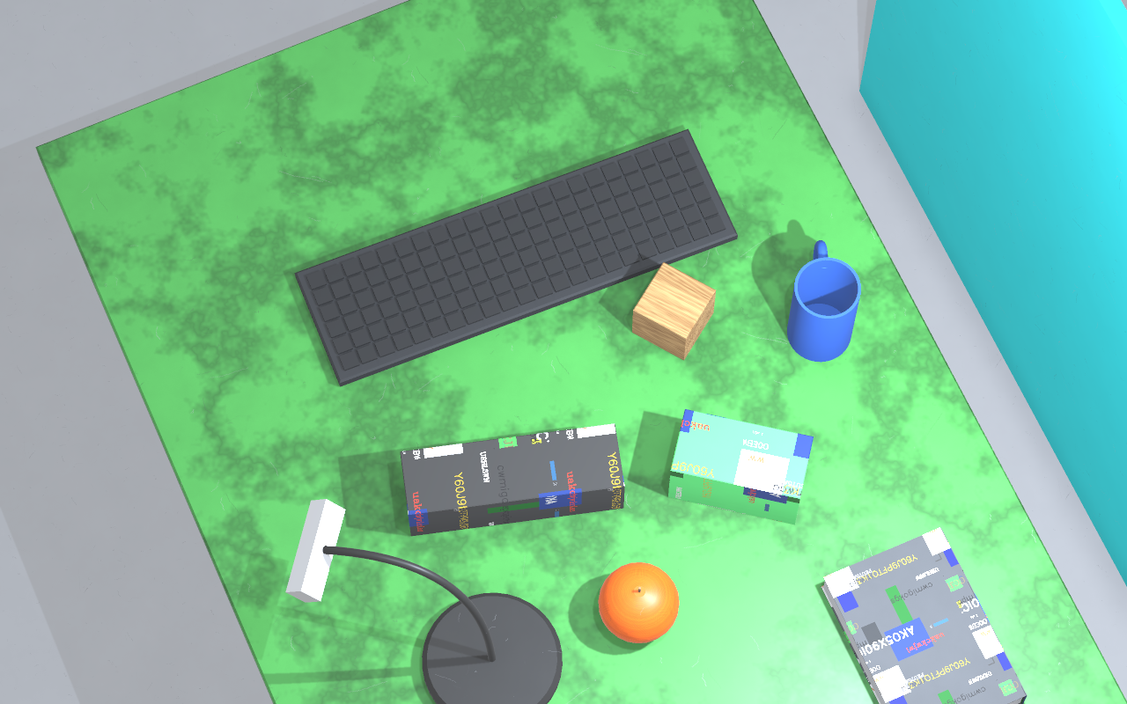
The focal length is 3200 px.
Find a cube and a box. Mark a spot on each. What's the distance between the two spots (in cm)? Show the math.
Cube: pixel (673, 311), depth ~ 318.0 cm
Box: pixel (512, 480), depth ~ 310.8 cm
Offset in the image plane ~ 22.9 cm
Depth offset = 318.0 - 310.8 = 7.2 cm
Total distance = sqrt(offset in the image plane**2 + depth offset**2) = sqrt(22.9**2 + 7.2**2) = 24.0 cm
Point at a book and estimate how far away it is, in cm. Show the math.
Position in the image: (921, 627)
Edge pixels: (863, 670), (983, 610)
Size in the image = sqrt((983 - 863)**2 + (670 - 610)**2) = 134 px
Real size ~ 13.2 cm
Distance from the camera = focal length * real size / size in the image = 3200 * 13.2 / 134 = 315.2 cm
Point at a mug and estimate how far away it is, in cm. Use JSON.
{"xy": [823, 307], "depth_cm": 324.3}
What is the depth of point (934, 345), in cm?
323.2
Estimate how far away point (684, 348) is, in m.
3.194
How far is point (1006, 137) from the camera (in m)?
3.650
